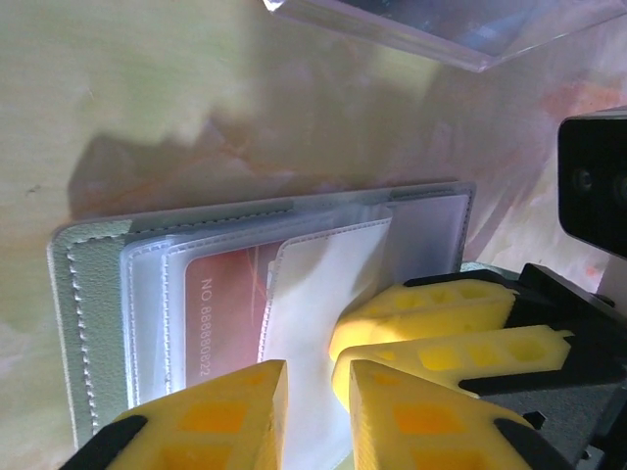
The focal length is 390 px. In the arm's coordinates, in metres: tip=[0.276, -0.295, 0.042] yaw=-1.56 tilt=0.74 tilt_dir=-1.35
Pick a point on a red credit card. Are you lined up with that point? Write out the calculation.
Red credit card: at (222, 313)
Spot straight below the gripper: (269, 318)
Gap right in the image ≈ -0.014 m
Gap up in the image ≈ 0.007 m
Image right, in the arm's axes = (cos(yaw), sin(yaw)) = (cos(-1.56), sin(-1.56)) = (0.011, -1.000)
Image up, in the arm's axes = (-sin(yaw), cos(yaw)) = (1.000, 0.011)
Move = gap right × image right + gap up × image up = -0.014 × (0.011, -1.000) + 0.007 × (1.000, 0.011) = (0.007, 0.014) m
Goal = tip + move = (0.276, -0.295) + (0.007, 0.014) = (0.283, -0.281) m
Distance to move = √(0.007² + 0.014²) = 0.016 m
Lined up (within 0.02 m)? 0.016 < 0.02, so yes
